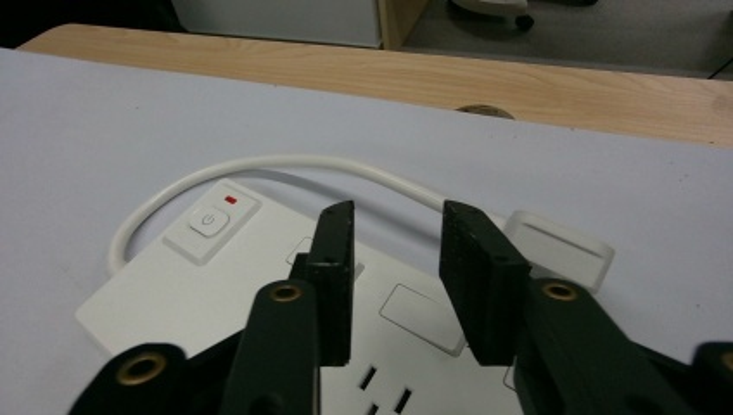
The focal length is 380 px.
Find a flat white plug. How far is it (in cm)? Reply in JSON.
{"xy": [560, 251], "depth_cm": 12.8}
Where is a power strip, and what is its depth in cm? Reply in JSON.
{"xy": [210, 291], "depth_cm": 14.5}
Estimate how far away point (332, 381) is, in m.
0.118
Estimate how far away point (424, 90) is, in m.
0.292
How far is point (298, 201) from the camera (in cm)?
20.4
